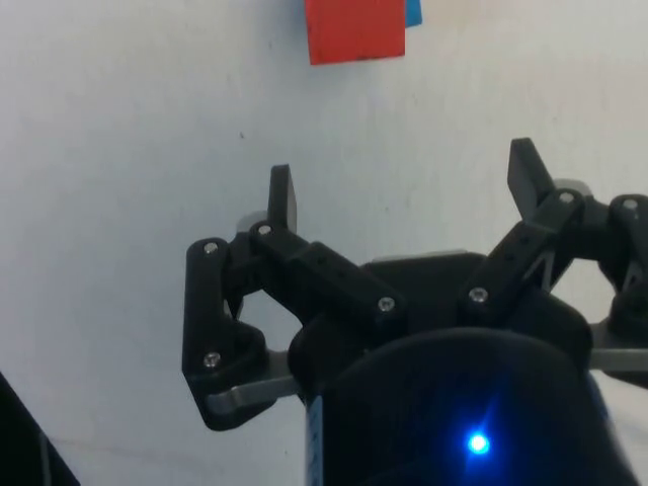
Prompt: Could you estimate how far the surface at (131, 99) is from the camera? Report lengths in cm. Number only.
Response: 43.3

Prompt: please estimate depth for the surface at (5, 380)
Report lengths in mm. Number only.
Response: 600

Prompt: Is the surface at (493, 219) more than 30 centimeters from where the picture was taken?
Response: yes

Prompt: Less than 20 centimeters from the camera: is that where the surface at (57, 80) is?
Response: no

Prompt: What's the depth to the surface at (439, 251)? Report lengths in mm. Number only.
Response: 504

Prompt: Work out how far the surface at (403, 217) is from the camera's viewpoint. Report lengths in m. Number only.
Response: 0.487

